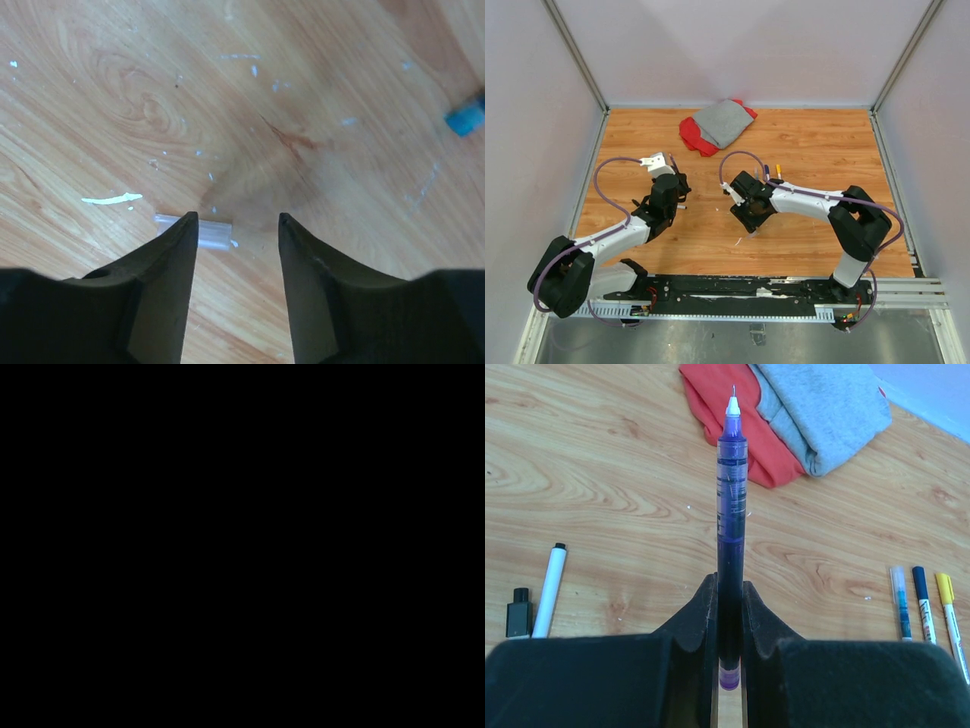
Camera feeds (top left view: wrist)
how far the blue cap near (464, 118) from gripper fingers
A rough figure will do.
The blue cap near (464, 118) is located 111 mm from the end effector's fingertips.
